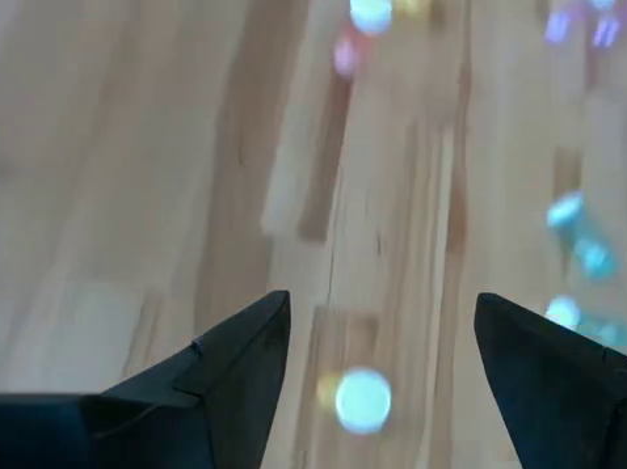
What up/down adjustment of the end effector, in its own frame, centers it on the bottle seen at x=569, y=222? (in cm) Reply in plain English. It's 5.0 cm down.
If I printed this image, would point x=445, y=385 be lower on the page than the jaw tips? Yes.
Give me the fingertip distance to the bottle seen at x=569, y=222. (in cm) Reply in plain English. 29.5 cm in a straight line.
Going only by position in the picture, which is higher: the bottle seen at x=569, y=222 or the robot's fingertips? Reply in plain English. In the picture, the bottle seen at x=569, y=222 appears higher than the robot's fingertips.
